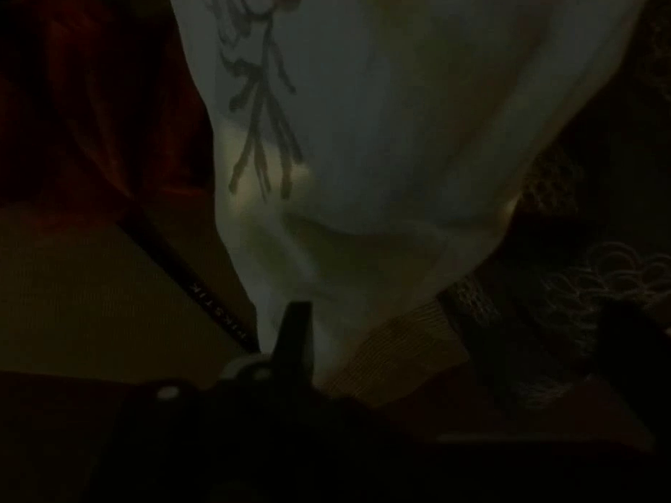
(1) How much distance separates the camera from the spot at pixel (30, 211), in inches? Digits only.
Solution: 30.0
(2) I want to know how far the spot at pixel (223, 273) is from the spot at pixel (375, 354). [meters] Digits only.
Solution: 0.358
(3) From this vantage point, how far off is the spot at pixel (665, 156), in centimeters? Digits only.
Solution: 18.6
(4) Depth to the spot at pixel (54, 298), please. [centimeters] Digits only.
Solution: 87.2
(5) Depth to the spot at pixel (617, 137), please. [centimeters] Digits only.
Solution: 18.8
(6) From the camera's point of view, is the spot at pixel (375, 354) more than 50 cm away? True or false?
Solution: True
